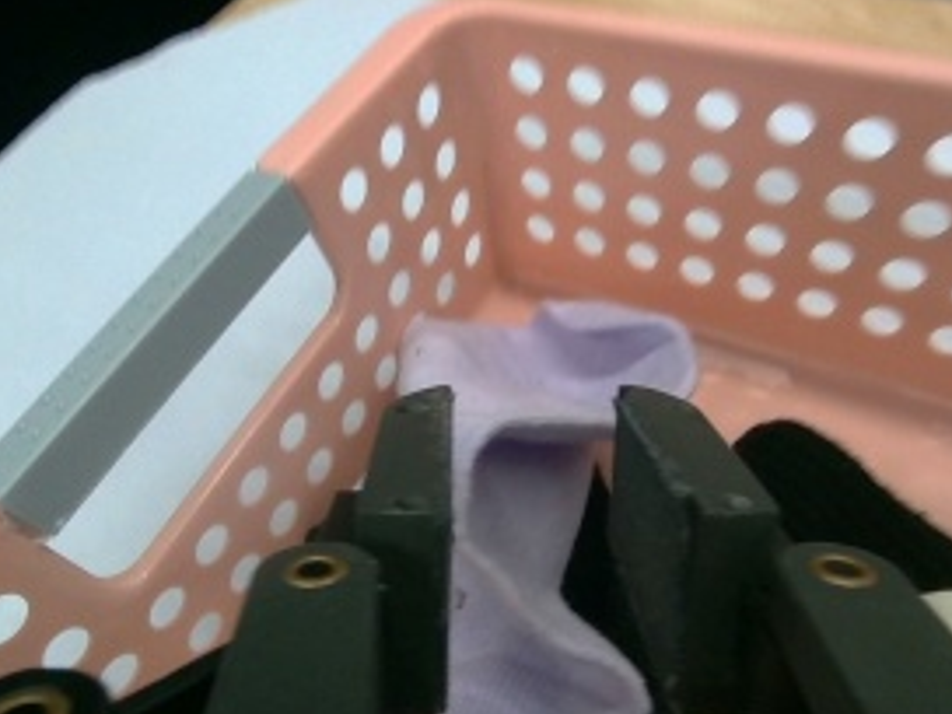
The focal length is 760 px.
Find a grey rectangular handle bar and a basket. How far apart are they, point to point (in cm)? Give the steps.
Grey rectangular handle bar: pixel (134, 351), depth ≈ 13.0 cm
Basket: pixel (820, 204), depth ≈ 16.1 cm
Offset across the image ≈ 13.6 cm
Depth offset = 16.1 − 13.0 = 3.1 cm
Distance = √(offset across the image² + depth offset²) = √(13.6² + 3.1²) = 13.9 cm
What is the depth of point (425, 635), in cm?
7.8
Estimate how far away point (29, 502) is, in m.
0.122
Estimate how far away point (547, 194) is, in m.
0.198
